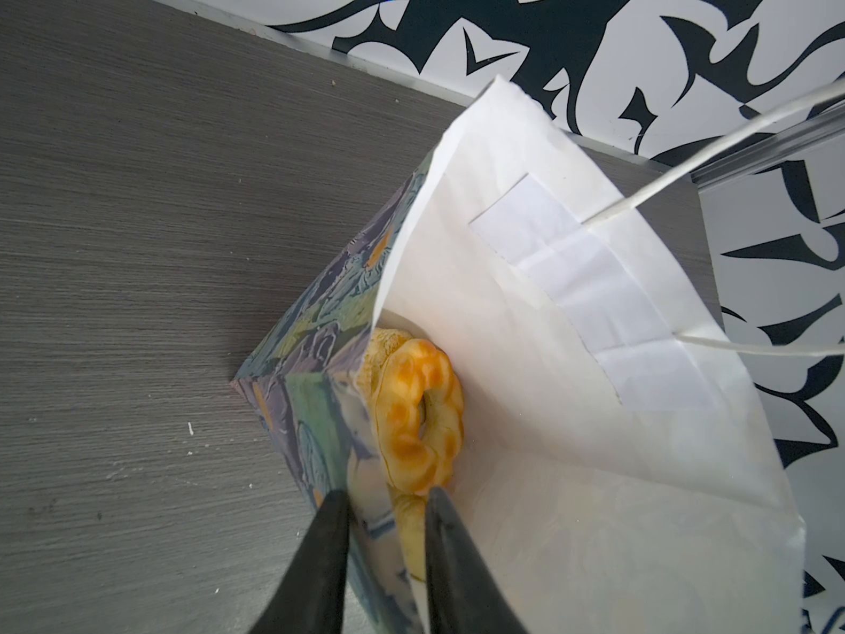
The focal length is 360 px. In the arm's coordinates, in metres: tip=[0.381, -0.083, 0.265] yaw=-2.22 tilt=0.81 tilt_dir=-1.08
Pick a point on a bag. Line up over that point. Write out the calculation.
Bag: pixel (550, 332)
Going straight down, the gripper lands at: (374, 513)
Error right in the image ≈ 0.107 m
Error up in the image ≈ 0.059 m
Image right, in the arm's axes = (cos(yaw), sin(yaw)) = (cos(-2.22), sin(-2.22)) = (-0.605, -0.797)
Image up, in the arm's axes = (-sin(yaw), cos(yaw)) = (0.797, -0.605)
Move = error right * image right + error up * image up = 0.107 * (-0.605, -0.797) + 0.059 * (0.797, -0.605) = (-0.018, -0.121) m
Target = tip + move = (0.381, -0.083) + (-0.018, -0.121) = (0.363, -0.204) m
Length of the move = sqrt((-0.018)^2 + (-0.121)^2) = 0.122 m
Lined up before moving (within 0.02 m)? 0.122 >= 0.02, so no
